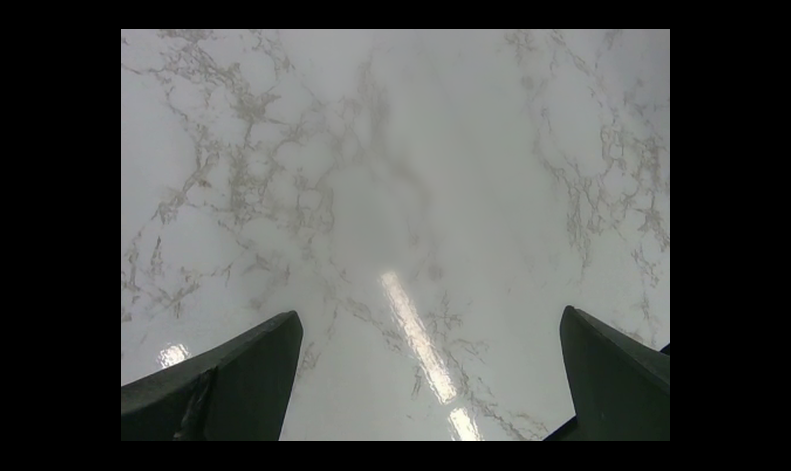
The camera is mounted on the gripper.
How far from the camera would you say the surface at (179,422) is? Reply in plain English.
The camera is 8.1 cm from the surface at (179,422).
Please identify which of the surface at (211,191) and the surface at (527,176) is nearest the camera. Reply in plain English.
That's the surface at (211,191).
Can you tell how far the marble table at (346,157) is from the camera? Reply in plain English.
Somewhere near 35.5 cm.
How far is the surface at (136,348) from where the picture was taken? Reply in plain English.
Somewhere near 29.9 cm.
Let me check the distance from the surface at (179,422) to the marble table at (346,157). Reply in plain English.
It comes to 28.9 cm.
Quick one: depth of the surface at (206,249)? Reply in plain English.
Around 31.9 cm.
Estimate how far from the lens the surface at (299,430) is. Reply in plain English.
About 31.7 cm.
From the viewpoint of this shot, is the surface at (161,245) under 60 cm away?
yep
